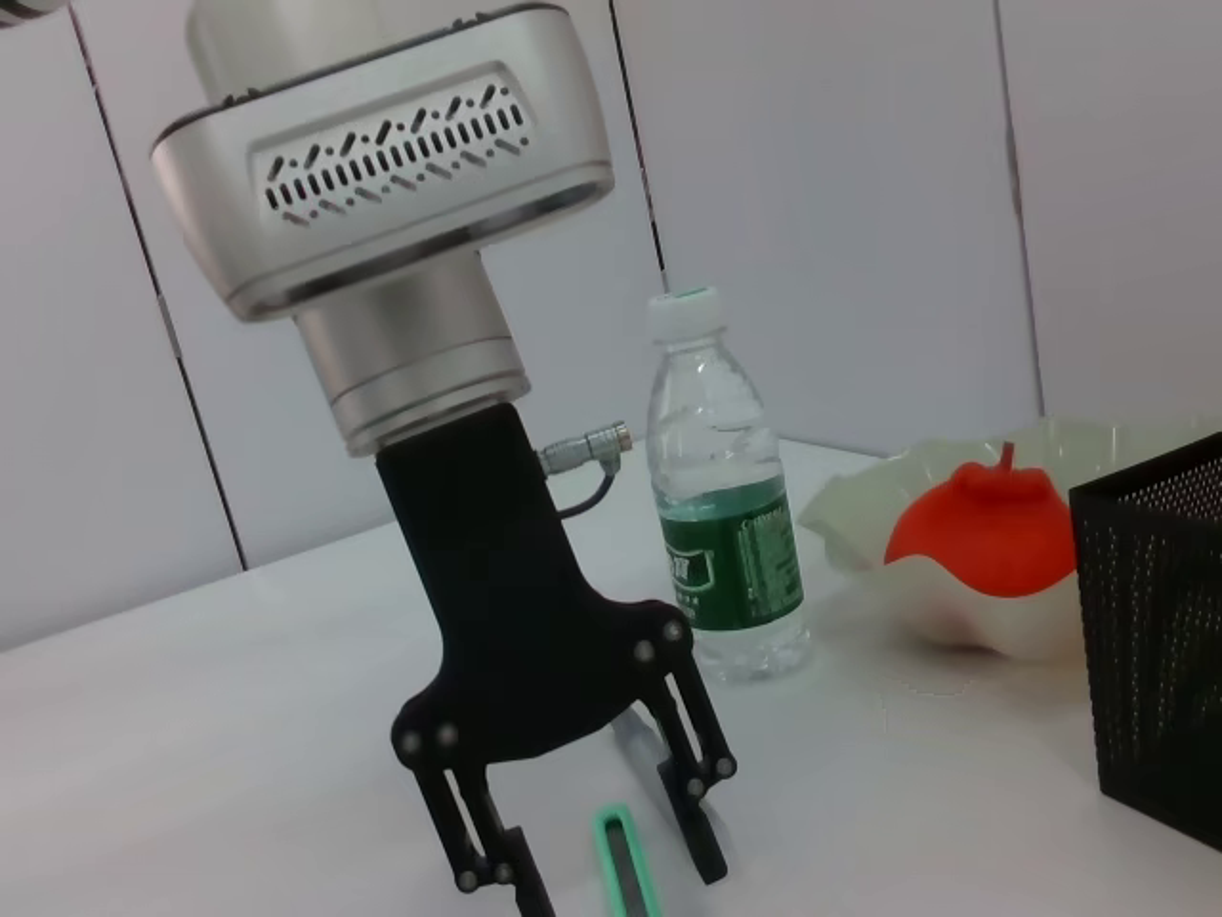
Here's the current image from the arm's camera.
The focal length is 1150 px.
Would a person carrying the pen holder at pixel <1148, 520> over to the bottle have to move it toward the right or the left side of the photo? left
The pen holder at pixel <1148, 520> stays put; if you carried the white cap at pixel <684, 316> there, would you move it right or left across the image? right
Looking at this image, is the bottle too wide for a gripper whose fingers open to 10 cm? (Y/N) N
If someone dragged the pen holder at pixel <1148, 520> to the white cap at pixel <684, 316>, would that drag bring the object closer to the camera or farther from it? farther
